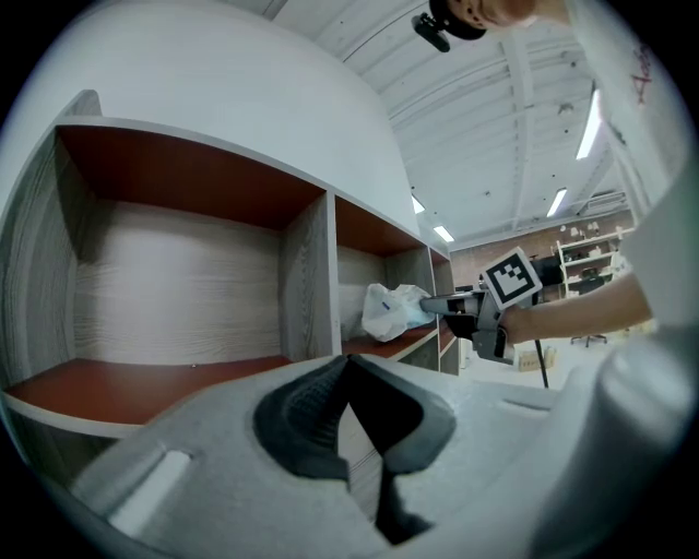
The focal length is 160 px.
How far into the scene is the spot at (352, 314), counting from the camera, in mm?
350 mm

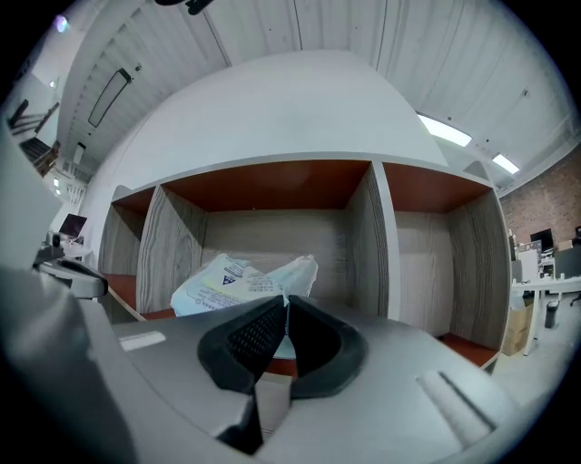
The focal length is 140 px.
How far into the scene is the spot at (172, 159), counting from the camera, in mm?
383 mm

